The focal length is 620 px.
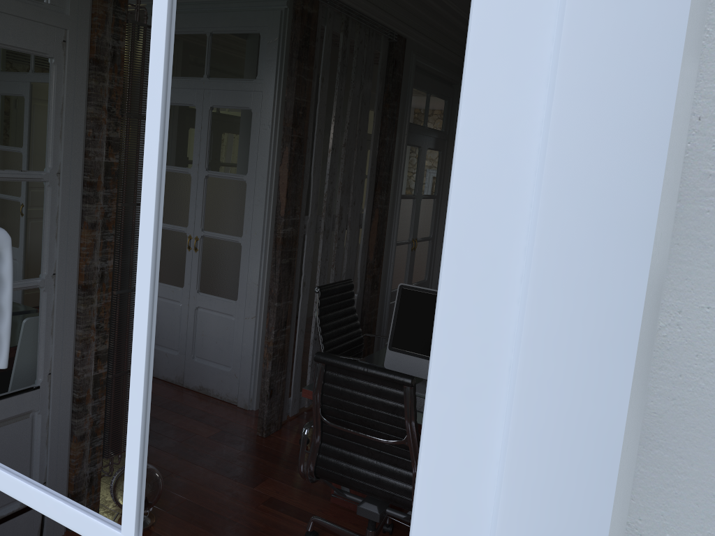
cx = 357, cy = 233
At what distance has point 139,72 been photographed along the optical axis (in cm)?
273

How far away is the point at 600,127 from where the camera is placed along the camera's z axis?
316 mm

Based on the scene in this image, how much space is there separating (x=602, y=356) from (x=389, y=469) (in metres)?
2.29

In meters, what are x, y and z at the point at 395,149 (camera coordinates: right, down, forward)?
(0.31, -0.67, 4.97)

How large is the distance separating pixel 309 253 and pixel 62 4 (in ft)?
7.12

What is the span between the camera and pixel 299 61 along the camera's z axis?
3.66 metres

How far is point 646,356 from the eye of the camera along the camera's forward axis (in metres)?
0.30

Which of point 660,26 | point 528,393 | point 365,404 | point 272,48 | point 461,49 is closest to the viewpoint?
point 660,26

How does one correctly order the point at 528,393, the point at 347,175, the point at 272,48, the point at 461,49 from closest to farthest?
the point at 528,393, the point at 272,48, the point at 347,175, the point at 461,49

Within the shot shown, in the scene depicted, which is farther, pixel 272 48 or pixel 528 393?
pixel 272 48

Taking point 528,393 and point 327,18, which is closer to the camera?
point 528,393

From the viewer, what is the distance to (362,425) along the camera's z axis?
7.99 ft

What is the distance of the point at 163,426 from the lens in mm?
3914

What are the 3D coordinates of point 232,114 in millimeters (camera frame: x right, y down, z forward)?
(-862, -822, 4254)

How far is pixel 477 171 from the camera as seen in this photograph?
1.19 feet

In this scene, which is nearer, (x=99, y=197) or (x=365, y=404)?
(x=365, y=404)

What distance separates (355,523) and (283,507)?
0.38m

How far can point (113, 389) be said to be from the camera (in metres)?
2.86

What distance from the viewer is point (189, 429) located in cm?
391

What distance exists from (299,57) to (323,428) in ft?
7.06

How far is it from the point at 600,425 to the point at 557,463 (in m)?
0.03

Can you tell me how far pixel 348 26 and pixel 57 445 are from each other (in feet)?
9.88

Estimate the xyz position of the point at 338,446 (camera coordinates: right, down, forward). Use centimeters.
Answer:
(-8, 88, 255)
